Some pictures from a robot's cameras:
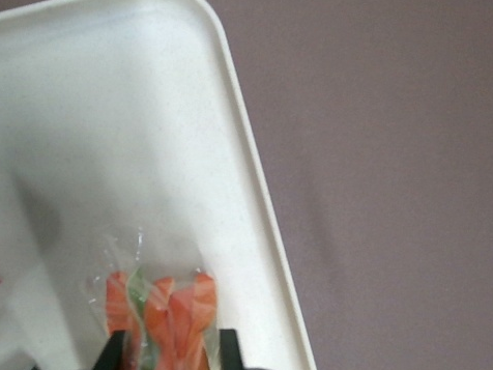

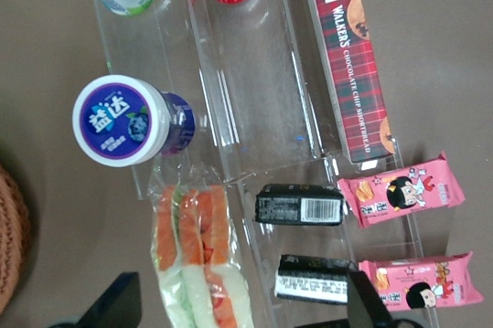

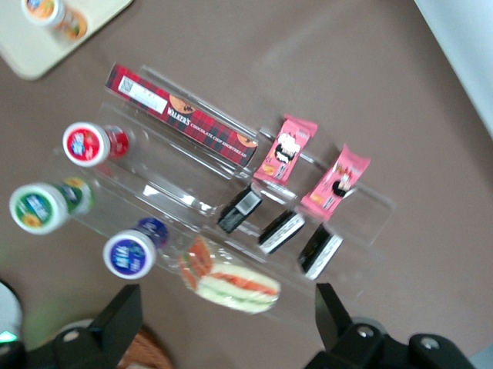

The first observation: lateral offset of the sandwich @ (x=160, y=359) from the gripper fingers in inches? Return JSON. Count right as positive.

{"right_in": -0.2}

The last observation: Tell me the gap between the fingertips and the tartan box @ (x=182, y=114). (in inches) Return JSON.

{"answer_in": 13.1}

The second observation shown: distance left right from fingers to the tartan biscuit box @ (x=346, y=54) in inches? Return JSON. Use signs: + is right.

{"right_in": 3.1}

